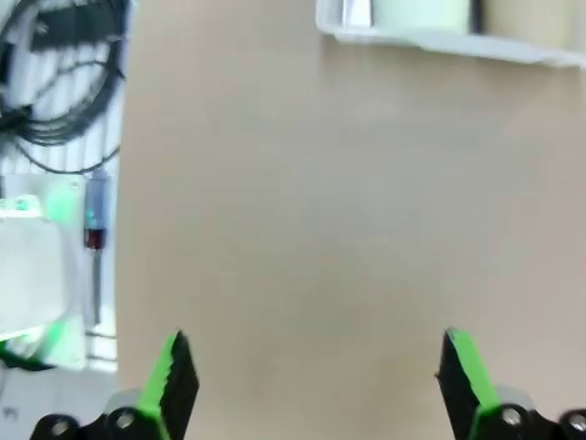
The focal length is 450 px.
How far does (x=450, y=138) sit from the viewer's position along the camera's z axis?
0.331 metres

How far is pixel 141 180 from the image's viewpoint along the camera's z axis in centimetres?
36.0

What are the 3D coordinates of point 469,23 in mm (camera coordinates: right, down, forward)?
(130, -148, 300)

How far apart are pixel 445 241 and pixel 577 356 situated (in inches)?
6.24

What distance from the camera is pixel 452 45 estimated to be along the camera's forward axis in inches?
10.86

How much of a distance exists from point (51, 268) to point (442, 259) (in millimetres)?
426

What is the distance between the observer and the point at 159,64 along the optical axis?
1.178 ft

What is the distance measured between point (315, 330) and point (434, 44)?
0.227 meters

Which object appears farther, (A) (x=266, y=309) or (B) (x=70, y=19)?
(B) (x=70, y=19)

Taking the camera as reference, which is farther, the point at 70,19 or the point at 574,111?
the point at 70,19

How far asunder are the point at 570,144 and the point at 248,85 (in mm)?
267

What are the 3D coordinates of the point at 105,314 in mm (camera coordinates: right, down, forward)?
(-229, 115, 514)

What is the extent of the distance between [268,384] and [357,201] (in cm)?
16.1

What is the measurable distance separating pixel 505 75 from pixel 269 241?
231 millimetres

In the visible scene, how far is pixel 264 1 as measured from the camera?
1.143 feet

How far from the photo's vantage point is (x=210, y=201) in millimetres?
353

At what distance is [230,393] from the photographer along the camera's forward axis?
352 millimetres

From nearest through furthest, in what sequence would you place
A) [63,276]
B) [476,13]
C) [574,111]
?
[476,13]
[574,111]
[63,276]

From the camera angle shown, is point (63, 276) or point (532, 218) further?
point (63, 276)

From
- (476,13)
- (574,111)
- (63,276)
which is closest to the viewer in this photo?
(476,13)

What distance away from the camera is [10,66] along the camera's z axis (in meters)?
0.536

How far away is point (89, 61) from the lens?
522mm

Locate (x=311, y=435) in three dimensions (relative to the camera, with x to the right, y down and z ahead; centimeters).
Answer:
(1.3, 17.7, 34.4)
